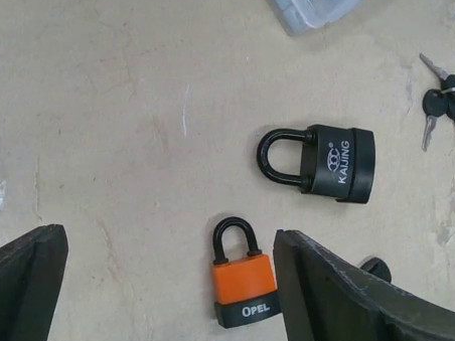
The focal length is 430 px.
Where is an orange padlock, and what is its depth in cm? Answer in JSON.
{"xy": [244, 276], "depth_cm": 29.5}
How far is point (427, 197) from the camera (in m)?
0.369
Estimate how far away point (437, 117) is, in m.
0.377
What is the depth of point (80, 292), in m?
0.284
